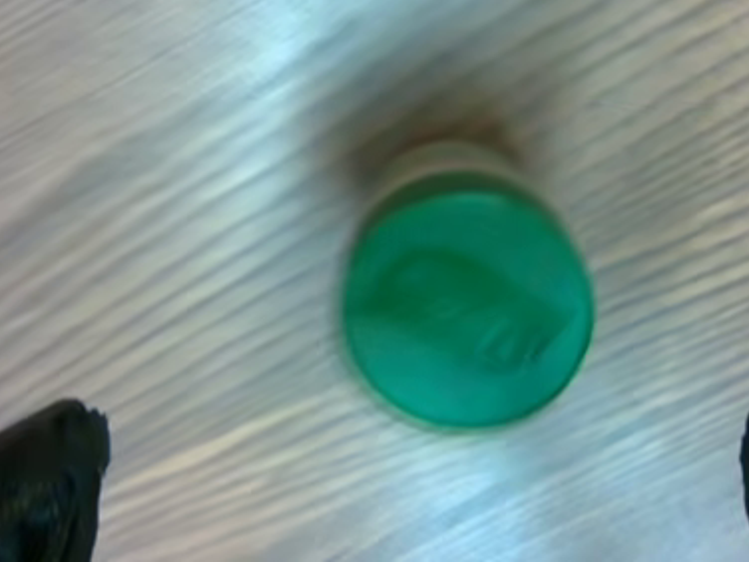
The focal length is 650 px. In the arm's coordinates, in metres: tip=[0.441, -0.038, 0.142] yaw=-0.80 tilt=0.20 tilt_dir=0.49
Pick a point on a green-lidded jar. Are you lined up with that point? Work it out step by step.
Green-lidded jar: pixel (467, 301)
Going straight down, the gripper lands at: (422, 279)
Gap right in the picture: about 0.011 m
Gap up in the picture: about -0.006 m
Picture right, in the arm's axes = (cos(yaw), sin(yaw)) = (cos(-0.80), sin(-0.80)) = (0.697, -0.717)
Picture up, in the arm's axes = (-sin(yaw), cos(yaw)) = (0.717, 0.697)
Move = gap right * picture right + gap up * picture up = 0.011 * (0.697, -0.717) + (-0.006) * (0.717, 0.697) = (0.003, -0.012) m
New position = tip + move = (0.441, -0.038) + (0.003, -0.012) = (0.444, -0.050) m
Length of the move = sqrt(0.003^2 + (-0.012)^2) = 0.012 m
Lined up (within 0.02 m)? 0.012 < 0.02, so yes
